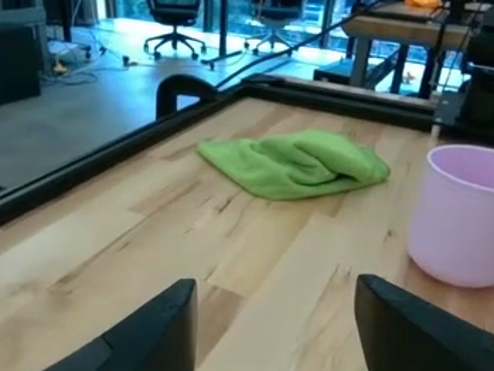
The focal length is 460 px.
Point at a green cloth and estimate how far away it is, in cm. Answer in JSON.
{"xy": [307, 163], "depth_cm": 46.0}
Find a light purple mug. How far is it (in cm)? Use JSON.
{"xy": [472, 197], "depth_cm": 30.8}
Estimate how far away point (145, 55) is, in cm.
473.2
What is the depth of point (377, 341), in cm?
9.3
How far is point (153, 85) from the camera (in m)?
3.848
